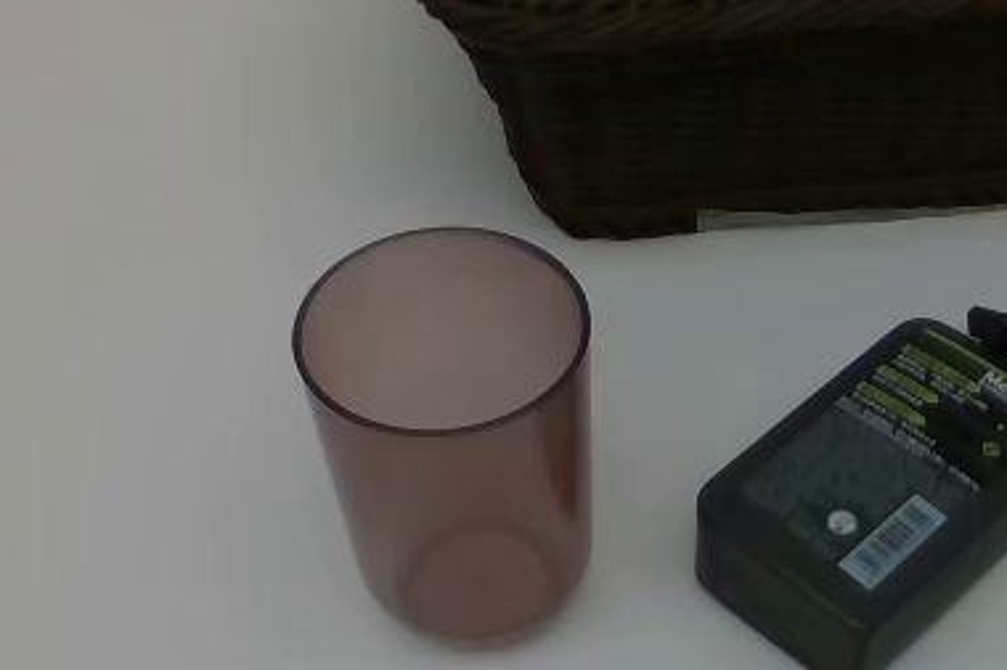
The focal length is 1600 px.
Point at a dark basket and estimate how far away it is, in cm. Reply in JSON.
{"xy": [886, 96], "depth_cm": 49.9}
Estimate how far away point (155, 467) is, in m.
0.473
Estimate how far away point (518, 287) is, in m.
0.404
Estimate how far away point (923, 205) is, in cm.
55.2
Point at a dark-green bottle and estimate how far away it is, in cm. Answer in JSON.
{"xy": [891, 496], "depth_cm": 43.2}
